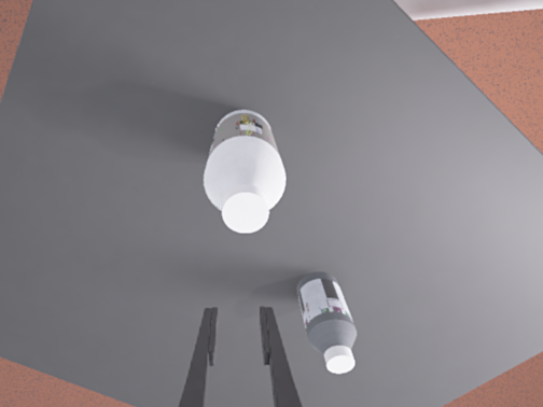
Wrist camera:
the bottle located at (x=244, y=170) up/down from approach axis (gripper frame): 0.7 inches up.
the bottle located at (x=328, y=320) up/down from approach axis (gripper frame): 7.3 inches down.
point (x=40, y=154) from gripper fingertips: 13.6 inches.
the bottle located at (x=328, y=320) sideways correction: 4.2 inches right.
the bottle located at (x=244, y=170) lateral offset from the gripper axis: 0.2 inches right.
